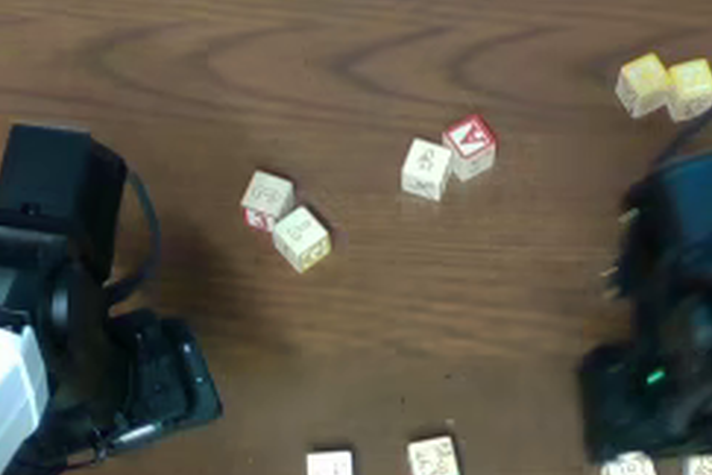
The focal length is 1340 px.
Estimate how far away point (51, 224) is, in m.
0.617
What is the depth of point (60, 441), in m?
0.721
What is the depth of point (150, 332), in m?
0.732
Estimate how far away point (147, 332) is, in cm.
73.3
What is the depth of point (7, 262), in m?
0.549
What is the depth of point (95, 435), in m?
0.716
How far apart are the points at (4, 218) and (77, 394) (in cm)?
9.2
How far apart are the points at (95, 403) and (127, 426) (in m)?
0.045
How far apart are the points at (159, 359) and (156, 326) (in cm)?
1.9
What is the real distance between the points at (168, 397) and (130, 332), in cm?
4.3
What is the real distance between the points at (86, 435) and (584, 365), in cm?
29.6
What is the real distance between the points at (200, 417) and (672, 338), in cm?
26.4
